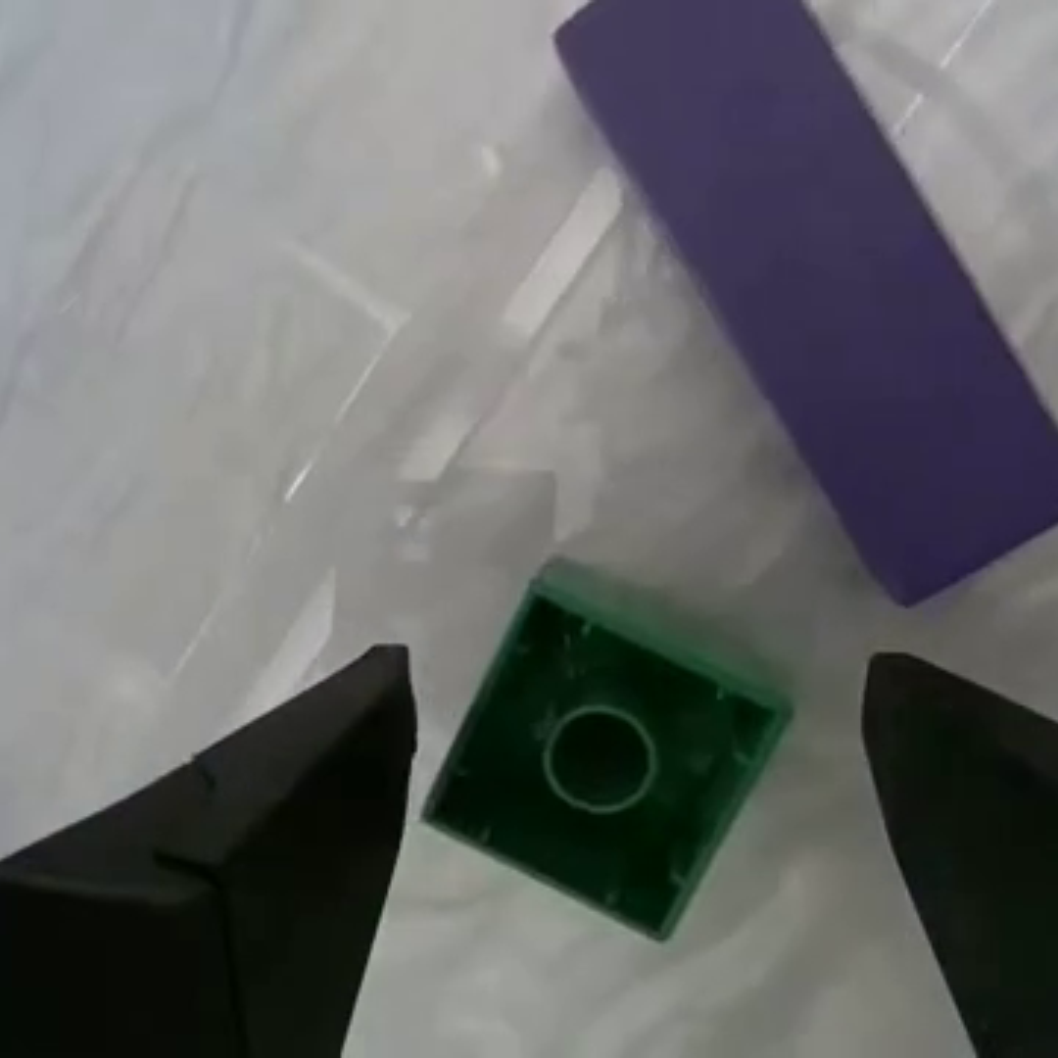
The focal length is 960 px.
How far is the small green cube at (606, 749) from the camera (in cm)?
11.2
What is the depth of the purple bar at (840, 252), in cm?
10.2
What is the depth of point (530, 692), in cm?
11.6
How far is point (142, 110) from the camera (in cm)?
13.2
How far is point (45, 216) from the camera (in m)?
0.137
